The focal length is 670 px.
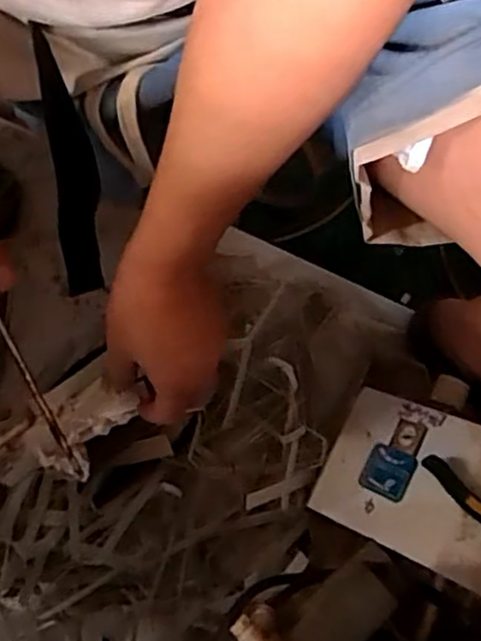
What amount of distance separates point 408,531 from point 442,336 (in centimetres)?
20.5

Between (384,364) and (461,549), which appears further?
(384,364)

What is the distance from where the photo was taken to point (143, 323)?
0.451 meters

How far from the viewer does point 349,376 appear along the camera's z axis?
678mm

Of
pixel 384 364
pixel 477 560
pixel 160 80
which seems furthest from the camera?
pixel 384 364

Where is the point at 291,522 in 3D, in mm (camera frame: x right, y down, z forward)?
(50, 194, 642)

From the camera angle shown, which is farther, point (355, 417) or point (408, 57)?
point (355, 417)

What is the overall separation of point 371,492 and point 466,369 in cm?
15.1

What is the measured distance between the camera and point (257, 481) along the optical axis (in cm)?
64.9

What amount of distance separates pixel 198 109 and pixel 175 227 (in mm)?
81

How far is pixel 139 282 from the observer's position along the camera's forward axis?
434 millimetres

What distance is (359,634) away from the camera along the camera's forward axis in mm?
352

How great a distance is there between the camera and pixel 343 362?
685 mm

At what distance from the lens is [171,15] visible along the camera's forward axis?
14.66 inches

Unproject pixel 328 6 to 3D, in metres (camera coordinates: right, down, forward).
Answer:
(0.036, -0.128, 0.270)

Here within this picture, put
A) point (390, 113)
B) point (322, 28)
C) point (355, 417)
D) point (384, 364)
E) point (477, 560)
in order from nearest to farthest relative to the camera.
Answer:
point (322, 28) < point (390, 113) < point (477, 560) < point (355, 417) < point (384, 364)

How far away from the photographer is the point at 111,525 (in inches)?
23.67

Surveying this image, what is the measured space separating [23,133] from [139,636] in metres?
0.539

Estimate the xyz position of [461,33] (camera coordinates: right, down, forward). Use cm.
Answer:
(9.4, -12.1, 27.6)

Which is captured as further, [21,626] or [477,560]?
[21,626]

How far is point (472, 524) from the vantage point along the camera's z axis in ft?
1.658

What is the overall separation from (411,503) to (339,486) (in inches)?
2.65

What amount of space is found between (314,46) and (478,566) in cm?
40.2
